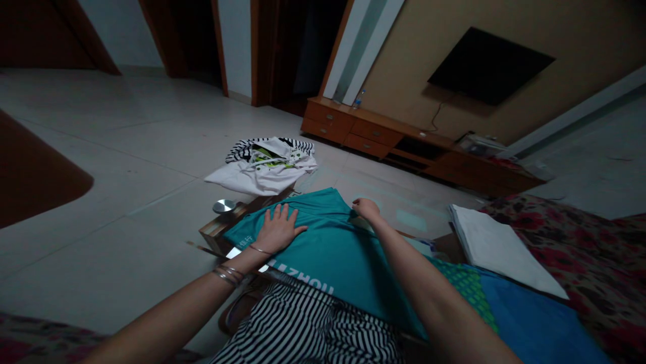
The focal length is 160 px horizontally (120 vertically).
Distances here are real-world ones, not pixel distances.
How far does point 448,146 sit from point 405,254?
1.926 meters

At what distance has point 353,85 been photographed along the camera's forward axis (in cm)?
163.0

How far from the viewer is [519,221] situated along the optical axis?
891 millimetres

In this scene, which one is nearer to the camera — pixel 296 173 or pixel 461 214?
pixel 296 173

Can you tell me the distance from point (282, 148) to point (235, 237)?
390 millimetres

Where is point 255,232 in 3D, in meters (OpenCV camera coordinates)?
(-0.163, 0.139, 0.368)

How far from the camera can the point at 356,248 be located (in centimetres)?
41.7

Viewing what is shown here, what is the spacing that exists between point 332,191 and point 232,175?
0.325 meters

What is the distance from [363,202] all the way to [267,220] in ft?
0.855

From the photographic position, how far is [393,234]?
12.84 inches

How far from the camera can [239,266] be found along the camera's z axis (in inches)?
10.54

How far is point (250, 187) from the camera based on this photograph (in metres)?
0.468

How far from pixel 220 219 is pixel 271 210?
16.6 cm

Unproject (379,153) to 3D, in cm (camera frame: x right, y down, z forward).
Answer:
(60.7, -50.1, 177.9)

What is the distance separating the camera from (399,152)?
67.93 inches

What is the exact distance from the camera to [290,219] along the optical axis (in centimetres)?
41.2

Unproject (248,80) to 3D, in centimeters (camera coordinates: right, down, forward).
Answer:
(-92.7, -169.4, 187.8)

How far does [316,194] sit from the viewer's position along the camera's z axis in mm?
527

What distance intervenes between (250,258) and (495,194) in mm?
2735
